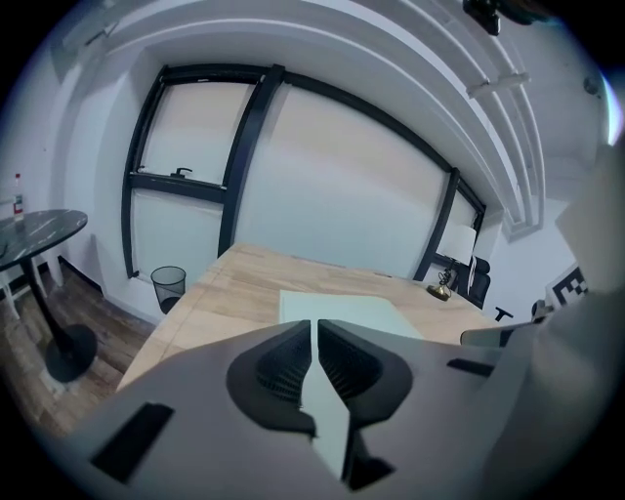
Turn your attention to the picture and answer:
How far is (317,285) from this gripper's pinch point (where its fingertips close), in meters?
0.30

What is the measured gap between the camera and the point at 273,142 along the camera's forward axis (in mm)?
731

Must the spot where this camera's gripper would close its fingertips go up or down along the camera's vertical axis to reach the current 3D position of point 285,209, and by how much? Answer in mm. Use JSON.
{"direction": "up", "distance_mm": 302}

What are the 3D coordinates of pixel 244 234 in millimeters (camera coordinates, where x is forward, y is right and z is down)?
(869, -420, -98)

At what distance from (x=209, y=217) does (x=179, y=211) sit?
0.22 m

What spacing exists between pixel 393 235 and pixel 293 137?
3.143ft

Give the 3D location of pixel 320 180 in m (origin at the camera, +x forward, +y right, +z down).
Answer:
(0.842, 0.051, -0.427)

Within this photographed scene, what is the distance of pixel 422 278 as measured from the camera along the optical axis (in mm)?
1151

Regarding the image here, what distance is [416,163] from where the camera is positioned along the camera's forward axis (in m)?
0.89

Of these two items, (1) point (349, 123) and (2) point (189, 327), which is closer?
(2) point (189, 327)

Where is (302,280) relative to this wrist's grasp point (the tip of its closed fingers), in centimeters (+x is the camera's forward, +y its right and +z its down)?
(29.3, -3.6, 3.0)

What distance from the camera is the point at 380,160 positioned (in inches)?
33.59

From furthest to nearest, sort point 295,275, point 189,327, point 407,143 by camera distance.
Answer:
point 407,143 > point 295,275 > point 189,327

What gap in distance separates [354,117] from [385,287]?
3.355 ft

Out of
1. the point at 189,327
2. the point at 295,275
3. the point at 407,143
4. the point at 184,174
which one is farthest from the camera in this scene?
the point at 407,143

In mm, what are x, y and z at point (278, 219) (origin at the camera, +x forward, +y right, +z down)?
(874, -203, -191)

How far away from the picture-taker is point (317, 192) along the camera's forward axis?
86.3cm

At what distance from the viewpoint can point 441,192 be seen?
3.272 feet

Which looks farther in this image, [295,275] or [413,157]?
[413,157]

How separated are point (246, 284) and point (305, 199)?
68.5 cm

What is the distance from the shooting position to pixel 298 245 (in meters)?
0.94

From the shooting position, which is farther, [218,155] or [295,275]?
[218,155]

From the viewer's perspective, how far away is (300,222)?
2.953 ft

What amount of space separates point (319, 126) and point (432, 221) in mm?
1155

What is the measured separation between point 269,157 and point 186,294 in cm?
82.5

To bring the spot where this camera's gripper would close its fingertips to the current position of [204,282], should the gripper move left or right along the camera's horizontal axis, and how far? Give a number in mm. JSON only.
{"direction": "left", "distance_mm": 227}

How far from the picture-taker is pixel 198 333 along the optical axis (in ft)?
0.52
